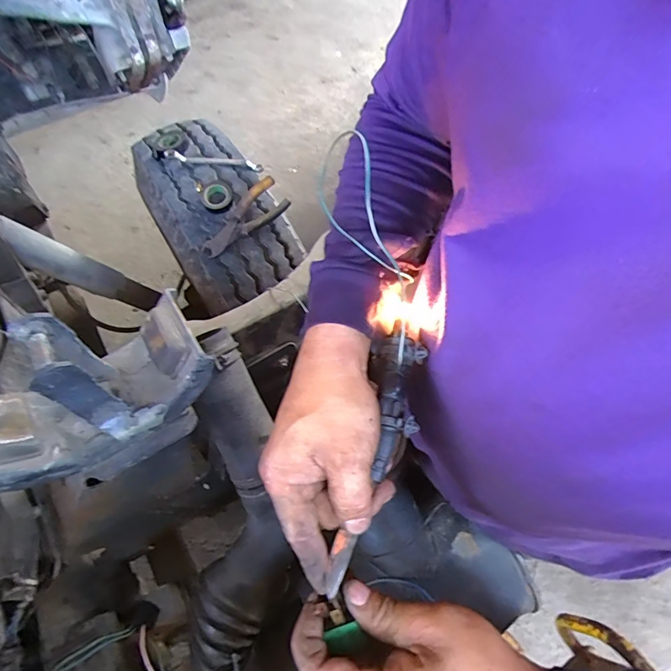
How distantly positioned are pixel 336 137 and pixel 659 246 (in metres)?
1.749

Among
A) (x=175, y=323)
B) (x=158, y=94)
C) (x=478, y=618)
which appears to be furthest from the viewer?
(x=158, y=94)

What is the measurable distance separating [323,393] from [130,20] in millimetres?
888

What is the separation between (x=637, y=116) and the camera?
161mm

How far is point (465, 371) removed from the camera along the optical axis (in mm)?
270

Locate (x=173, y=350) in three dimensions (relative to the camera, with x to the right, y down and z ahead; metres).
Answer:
(-0.148, 0.014, 0.395)

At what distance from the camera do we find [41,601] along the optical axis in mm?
535

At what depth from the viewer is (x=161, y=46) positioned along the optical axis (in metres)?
0.879

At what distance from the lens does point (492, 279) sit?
24.2 cm

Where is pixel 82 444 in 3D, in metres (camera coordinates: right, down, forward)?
(-0.237, 0.102, 0.405)

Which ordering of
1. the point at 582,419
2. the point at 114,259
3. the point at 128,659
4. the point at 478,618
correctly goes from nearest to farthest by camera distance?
1. the point at 582,419
2. the point at 478,618
3. the point at 128,659
4. the point at 114,259

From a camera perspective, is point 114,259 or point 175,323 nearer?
point 175,323

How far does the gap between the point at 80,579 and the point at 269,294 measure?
0.462 metres

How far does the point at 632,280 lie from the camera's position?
177 millimetres

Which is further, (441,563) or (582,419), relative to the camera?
(441,563)

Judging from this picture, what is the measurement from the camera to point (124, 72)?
875 millimetres

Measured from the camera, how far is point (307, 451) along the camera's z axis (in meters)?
0.271

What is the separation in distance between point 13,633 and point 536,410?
630 millimetres

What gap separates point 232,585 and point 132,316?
0.963 m

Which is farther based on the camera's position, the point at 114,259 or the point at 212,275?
the point at 114,259

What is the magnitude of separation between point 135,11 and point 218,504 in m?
0.894

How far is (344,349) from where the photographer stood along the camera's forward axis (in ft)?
0.953

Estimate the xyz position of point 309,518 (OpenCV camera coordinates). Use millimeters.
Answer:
(-17, 120, 282)
